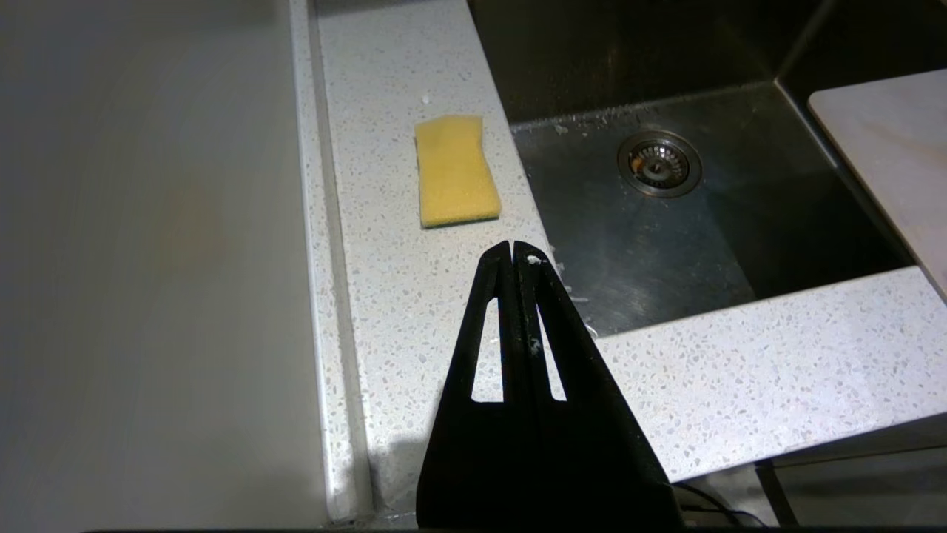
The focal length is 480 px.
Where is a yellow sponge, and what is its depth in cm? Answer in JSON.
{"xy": [459, 189], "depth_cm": 35.2}
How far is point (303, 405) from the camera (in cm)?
26.9
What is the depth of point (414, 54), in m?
0.434
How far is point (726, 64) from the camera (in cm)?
70.2
